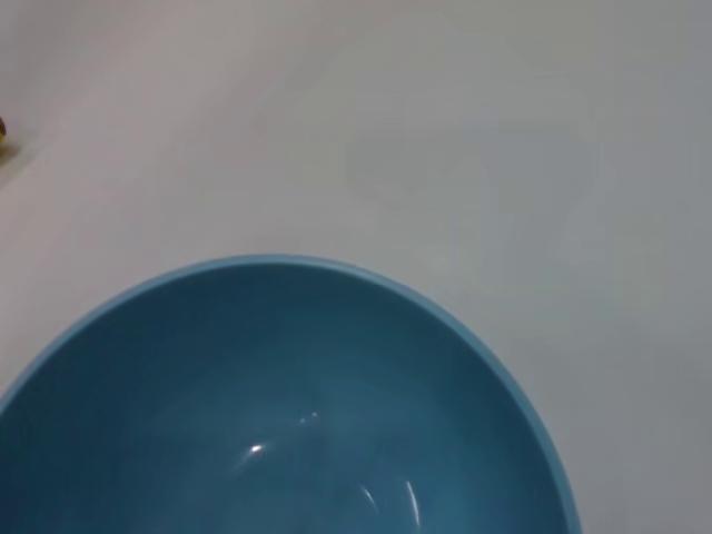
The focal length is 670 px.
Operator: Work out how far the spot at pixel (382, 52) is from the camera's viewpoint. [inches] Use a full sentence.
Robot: The estimated depth of the spot at pixel (382, 52) from the camera is 14.3 in.
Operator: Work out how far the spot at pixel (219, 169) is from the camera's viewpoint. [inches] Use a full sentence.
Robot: The estimated depth of the spot at pixel (219, 169) from the camera is 13.1 in.
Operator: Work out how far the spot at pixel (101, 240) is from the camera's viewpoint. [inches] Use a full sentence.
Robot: The estimated depth of the spot at pixel (101, 240) from the camera is 12.6 in.
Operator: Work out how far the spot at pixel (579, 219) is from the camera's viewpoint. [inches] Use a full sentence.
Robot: The estimated depth of the spot at pixel (579, 219) from the camera is 11.0 in.
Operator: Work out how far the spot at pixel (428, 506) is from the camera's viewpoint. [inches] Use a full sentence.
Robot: The estimated depth of the spot at pixel (428, 506) from the camera is 8.6 in.
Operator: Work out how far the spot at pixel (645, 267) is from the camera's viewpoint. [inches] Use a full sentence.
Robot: The estimated depth of the spot at pixel (645, 267) from the camera is 10.3 in.
